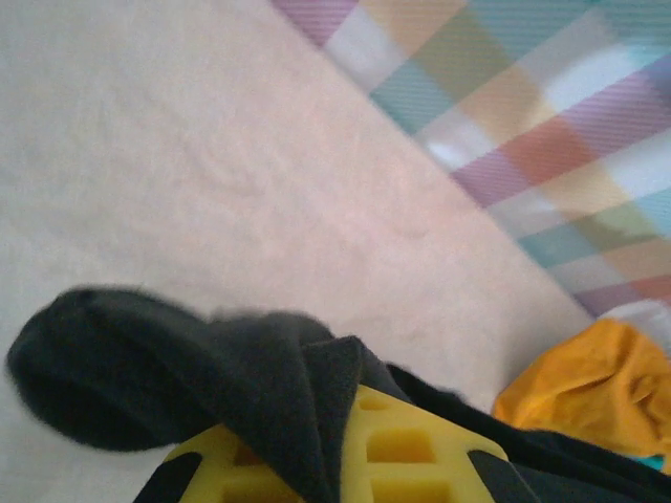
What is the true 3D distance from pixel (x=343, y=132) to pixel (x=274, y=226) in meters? around 0.174 m
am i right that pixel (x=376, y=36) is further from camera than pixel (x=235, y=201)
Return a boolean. true
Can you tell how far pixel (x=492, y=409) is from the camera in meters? around 0.535 m
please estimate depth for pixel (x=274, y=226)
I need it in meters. around 0.428 m
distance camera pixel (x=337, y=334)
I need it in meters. around 0.434 m
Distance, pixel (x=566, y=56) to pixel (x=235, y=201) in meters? around 0.392 m
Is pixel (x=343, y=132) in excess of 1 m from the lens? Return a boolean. false
